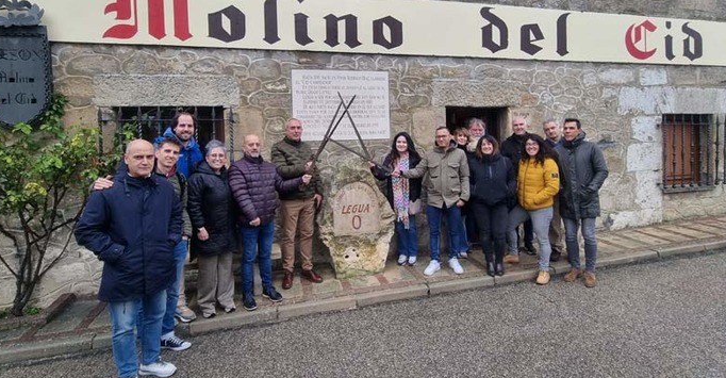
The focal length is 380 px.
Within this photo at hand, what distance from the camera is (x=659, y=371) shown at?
264cm

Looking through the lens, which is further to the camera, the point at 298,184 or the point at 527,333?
the point at 298,184

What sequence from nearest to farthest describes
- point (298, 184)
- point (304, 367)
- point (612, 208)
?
point (304, 367) < point (298, 184) < point (612, 208)

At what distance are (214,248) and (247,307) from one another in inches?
26.1

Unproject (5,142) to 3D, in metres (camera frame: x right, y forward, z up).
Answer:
(-3.47, 3.52, 0.46)

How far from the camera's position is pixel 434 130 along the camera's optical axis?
5114 millimetres

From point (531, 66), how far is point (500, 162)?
211cm

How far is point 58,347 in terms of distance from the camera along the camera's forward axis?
2.89 metres

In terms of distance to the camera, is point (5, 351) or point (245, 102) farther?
point (245, 102)

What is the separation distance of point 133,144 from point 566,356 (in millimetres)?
3226

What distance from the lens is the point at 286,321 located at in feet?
11.2

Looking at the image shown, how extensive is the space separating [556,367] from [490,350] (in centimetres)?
42

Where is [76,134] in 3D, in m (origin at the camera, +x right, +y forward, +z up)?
(-2.62, 3.34, 0.49)

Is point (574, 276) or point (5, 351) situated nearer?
point (5, 351)

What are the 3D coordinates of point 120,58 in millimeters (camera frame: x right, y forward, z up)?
(-2542, 3866, 1373)

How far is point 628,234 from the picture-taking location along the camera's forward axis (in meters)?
5.80

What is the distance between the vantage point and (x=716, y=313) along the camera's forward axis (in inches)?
137

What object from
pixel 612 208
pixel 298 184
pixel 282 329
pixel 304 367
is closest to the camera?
pixel 304 367

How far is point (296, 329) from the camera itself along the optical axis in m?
3.25

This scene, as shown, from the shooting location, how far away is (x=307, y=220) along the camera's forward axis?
4.07 m

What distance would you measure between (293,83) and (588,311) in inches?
148

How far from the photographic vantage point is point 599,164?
13.6 ft

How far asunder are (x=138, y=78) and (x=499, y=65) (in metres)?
4.49
